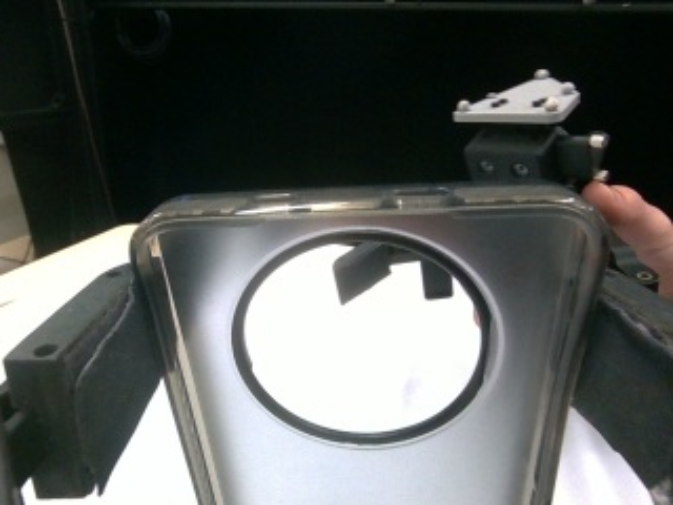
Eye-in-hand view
the spot at (615, 106) distance from lens: 1068 mm
deeper object, the spot at (604, 106) vs the spot at (15, 203): the spot at (15, 203)
the spot at (333, 64) camera range: 1245 mm
